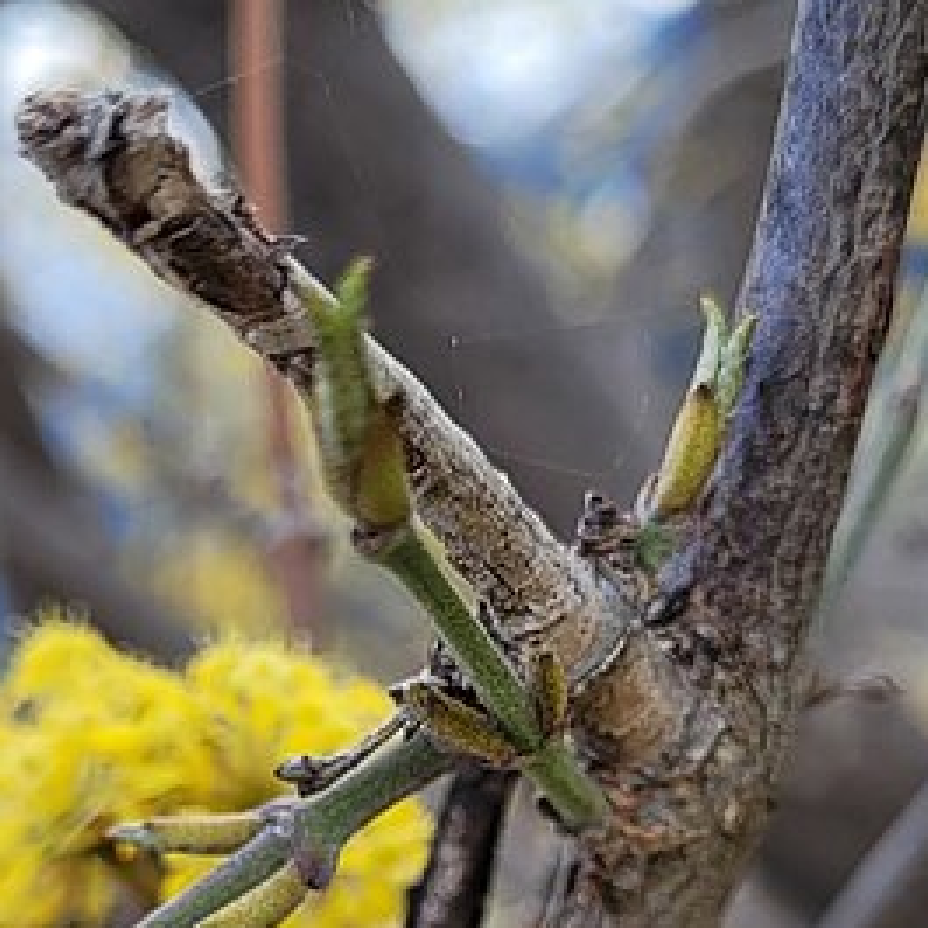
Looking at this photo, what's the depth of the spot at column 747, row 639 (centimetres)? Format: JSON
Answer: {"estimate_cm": 16.2}
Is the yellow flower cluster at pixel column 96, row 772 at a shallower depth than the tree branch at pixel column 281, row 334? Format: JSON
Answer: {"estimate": false}
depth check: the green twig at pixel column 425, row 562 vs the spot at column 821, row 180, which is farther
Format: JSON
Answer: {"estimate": "spot at column 821, row 180"}
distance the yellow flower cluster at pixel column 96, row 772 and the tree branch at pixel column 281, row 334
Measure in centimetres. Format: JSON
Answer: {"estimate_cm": 5.2}
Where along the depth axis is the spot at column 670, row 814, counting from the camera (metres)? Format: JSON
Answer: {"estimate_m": 0.162}
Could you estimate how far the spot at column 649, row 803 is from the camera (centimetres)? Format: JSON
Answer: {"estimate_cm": 16.1}
